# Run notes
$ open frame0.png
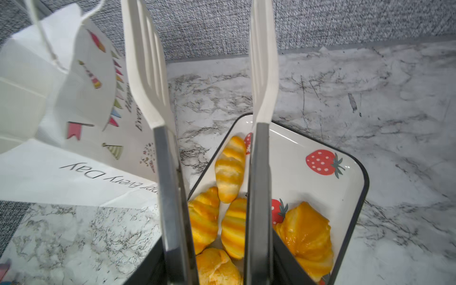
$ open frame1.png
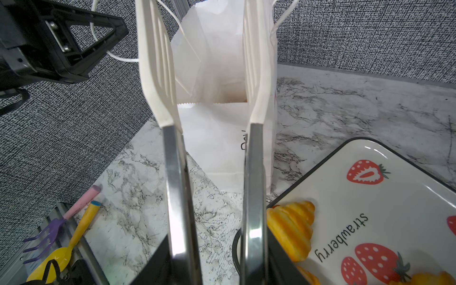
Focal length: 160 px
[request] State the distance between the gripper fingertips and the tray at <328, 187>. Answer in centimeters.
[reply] 30.4 cm
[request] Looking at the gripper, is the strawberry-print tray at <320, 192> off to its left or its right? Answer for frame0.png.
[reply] right
